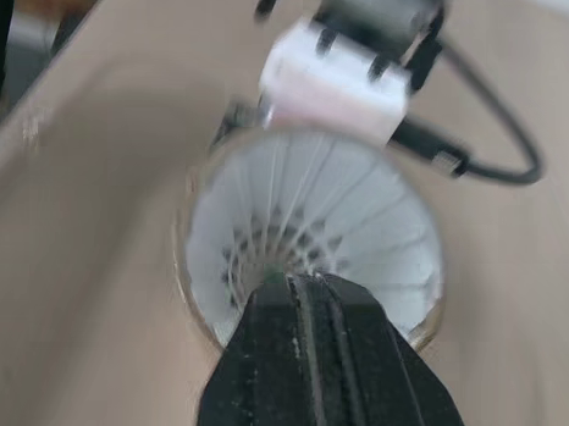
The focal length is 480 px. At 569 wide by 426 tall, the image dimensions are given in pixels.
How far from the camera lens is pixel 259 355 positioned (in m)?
0.06

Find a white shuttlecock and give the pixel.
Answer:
(314, 225)

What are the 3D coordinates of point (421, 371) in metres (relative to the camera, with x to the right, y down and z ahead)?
(0.019, 0.022, 0.065)

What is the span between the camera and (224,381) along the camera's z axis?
62mm

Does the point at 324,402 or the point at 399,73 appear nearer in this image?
the point at 324,402

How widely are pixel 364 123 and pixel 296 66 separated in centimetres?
3.1

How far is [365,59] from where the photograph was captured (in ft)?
0.62

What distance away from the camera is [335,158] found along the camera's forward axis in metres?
0.15

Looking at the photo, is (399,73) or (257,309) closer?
(257,309)

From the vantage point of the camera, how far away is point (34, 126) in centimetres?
30.6

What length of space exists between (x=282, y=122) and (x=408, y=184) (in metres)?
0.05

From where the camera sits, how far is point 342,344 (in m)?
0.07

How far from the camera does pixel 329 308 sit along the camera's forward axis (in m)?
0.07

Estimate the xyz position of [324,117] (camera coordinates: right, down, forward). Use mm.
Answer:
(14, -34, 176)

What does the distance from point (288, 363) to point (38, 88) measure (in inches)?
13.04

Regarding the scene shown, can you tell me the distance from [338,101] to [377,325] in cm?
11.8

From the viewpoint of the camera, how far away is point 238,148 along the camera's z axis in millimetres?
142

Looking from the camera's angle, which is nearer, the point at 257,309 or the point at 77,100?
the point at 257,309
